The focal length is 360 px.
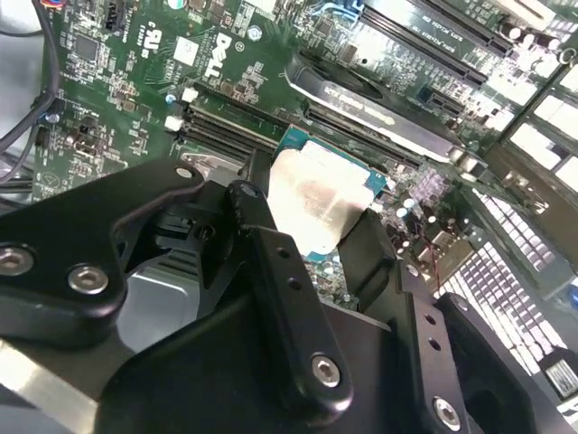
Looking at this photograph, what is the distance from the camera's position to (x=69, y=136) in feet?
0.743

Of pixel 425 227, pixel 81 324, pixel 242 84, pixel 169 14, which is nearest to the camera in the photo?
pixel 81 324

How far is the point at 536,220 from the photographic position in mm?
200

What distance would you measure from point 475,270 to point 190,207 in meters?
0.227

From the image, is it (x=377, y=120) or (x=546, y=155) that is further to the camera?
(x=546, y=155)

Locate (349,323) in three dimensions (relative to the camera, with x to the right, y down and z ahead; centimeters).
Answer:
(1.5, 2.6, 8.7)

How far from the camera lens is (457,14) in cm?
20.0

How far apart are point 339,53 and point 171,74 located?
0.103m

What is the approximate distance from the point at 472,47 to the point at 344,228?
14.9 centimetres

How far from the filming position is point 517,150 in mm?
233

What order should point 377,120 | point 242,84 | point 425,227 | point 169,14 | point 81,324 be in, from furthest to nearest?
point 425,227 → point 242,84 → point 169,14 → point 377,120 → point 81,324

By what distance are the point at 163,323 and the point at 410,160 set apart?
22.4cm

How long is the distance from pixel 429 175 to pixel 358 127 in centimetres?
7.5

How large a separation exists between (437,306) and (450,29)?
172 millimetres

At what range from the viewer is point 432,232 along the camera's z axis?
0.283 meters

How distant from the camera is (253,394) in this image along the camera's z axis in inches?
2.38

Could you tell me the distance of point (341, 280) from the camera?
326 mm

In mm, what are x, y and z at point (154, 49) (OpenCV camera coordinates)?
(-78, -97, 208)

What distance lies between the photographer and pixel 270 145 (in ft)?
0.797

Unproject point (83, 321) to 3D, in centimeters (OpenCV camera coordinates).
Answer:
(-3.2, 1.7, 5.6)

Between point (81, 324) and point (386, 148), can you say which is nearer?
point (81, 324)

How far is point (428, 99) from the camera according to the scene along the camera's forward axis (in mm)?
221

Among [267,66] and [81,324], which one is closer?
[81,324]
